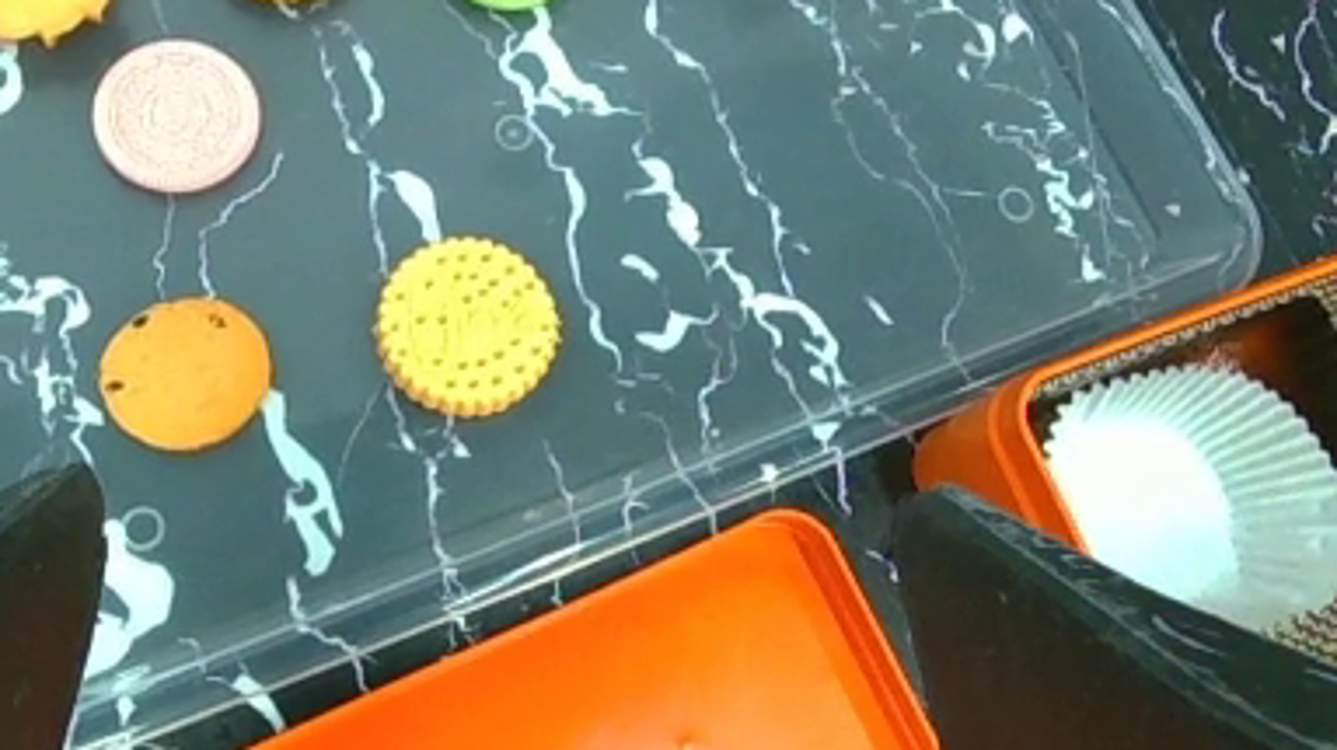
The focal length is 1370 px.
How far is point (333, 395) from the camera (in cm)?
36.2
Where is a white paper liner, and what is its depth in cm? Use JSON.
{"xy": [1192, 472], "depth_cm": 34.9}
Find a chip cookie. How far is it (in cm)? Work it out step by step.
Pixel: (190, 364)
Edges: (114, 410), (264, 335)
Size in pixels = sqrt((264 - 114)**2 + (410 - 335)**2) = 168 px
Actual size ~ 4.2 cm
Depth = focal length * actual size / size in pixels = 1370 * 4.2 / 168 = 34.2 cm
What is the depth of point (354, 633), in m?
0.344
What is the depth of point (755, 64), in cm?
40.7
